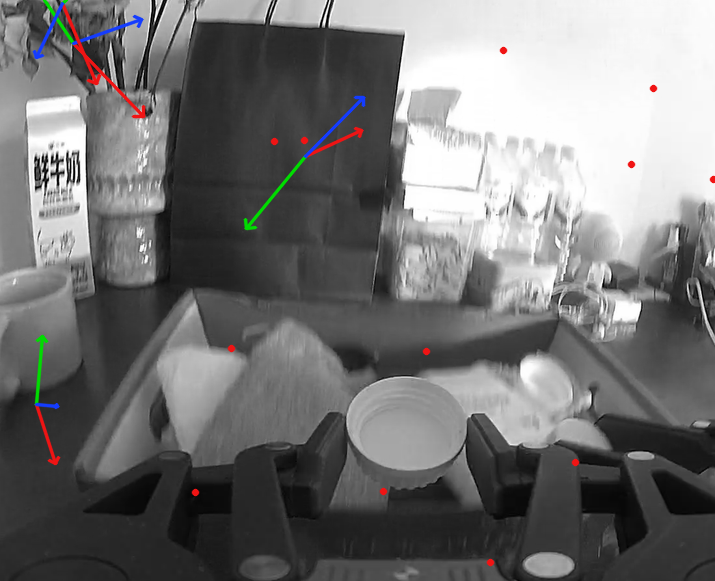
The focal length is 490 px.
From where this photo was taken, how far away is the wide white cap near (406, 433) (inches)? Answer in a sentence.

Along the camera's viewing axis, the wide white cap near (406, 433) is 5.5in out.

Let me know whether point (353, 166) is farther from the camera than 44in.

No

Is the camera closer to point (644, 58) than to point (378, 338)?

No

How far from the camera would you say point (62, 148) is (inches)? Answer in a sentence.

In camera coordinates, point (62, 148) has a depth of 17.9in.

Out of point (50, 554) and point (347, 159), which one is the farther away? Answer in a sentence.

Measured from the camera, the farther of point (50, 554) and point (347, 159) is point (347, 159).

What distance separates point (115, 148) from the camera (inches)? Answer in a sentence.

Point (115, 148) lies at roughly 19.6in from the camera.

